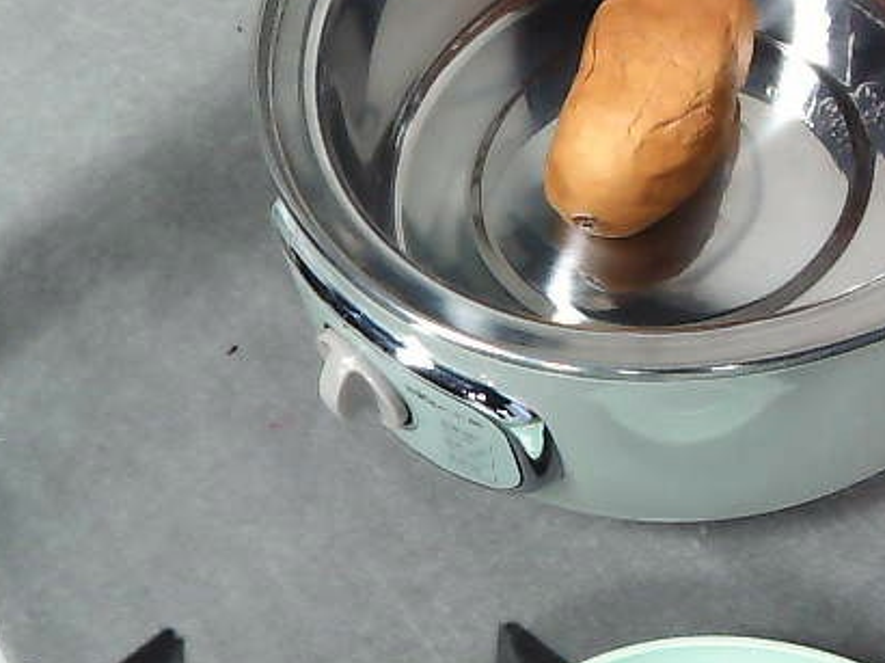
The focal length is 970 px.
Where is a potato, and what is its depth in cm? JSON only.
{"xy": [650, 111], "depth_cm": 29.3}
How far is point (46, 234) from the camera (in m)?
0.477
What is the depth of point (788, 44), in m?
0.347
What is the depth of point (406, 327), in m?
0.258
